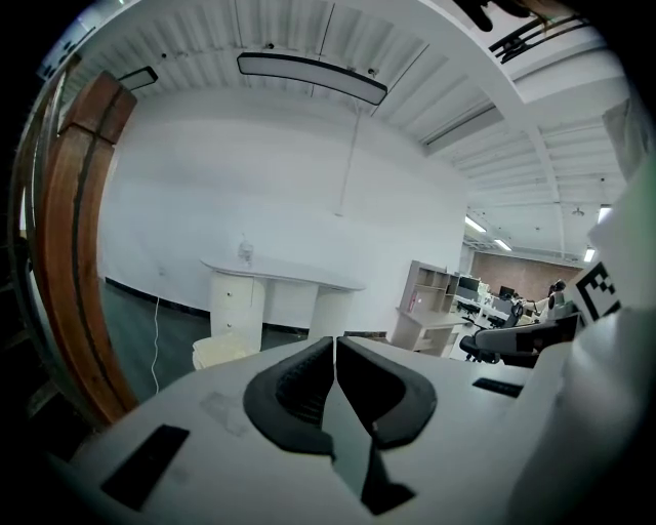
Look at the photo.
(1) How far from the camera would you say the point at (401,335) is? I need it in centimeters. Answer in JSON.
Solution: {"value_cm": 163}
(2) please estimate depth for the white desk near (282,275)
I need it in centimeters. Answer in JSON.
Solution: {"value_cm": 90}
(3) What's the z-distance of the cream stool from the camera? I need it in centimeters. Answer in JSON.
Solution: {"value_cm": 57}
